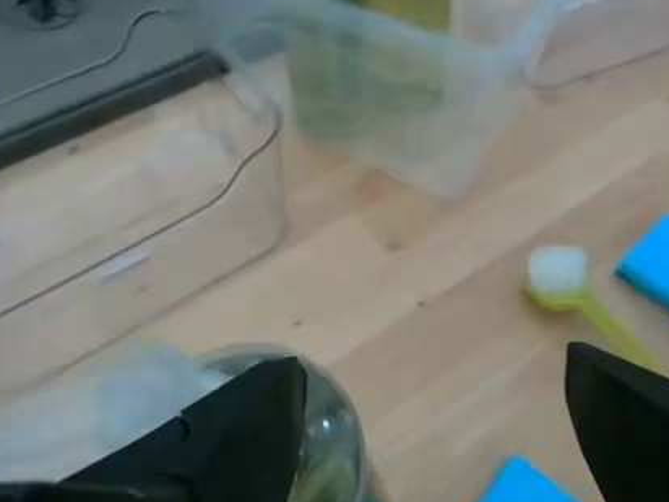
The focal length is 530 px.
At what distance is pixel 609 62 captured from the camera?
48.6cm

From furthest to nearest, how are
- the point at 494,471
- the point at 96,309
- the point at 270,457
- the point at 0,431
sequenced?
the point at 96,309 → the point at 0,431 → the point at 494,471 → the point at 270,457

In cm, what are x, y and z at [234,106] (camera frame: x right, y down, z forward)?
(-8.8, -12.8, 48.3)

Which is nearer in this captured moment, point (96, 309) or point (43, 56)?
point (96, 309)

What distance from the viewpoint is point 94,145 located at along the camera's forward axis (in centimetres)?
46.8

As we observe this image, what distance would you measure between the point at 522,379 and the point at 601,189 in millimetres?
180

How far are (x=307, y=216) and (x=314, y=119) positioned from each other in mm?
80

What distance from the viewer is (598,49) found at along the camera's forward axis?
49.7 centimetres

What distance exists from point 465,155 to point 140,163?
268 mm

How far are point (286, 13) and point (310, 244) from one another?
0.512ft

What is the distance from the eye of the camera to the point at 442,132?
0.35 meters

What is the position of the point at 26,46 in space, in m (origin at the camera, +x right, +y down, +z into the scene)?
(-1.091, -0.728, 1.990)

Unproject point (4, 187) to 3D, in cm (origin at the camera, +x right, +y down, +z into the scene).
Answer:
(-26.7, -5.1, 45.1)

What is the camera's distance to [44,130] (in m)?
0.46

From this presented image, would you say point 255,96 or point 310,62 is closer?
point 310,62

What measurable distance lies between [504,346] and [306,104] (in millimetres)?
235

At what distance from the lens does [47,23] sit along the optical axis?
6.721 ft

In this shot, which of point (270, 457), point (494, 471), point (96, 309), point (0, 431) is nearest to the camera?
point (270, 457)

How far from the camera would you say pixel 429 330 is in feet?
1.15

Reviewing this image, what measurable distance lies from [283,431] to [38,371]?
1.075 ft

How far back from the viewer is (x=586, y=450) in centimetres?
9.0

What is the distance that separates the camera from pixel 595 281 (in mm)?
360
